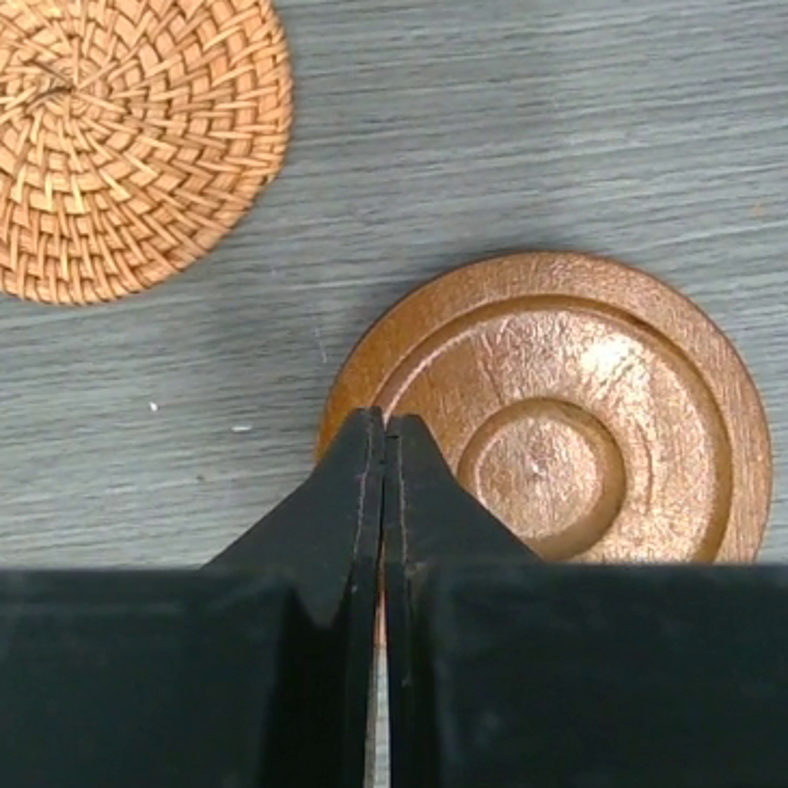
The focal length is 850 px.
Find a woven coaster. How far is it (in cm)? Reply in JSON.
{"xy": [70, 80], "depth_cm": 19.0}
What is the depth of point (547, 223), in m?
0.20
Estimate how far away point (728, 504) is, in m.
0.20
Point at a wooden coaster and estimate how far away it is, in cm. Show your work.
Location: (583, 396)
Endpoints: (386, 313), (770, 501)
Apparent span = sqrt((770 - 386)^2 + (501 - 313)^2) = 428 px
Physical span: about 10.3 cm
Distance = focal length * physical span / apparent span = 850 * 10.3 / 428 = 20.5 cm
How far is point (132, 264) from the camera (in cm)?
19.6
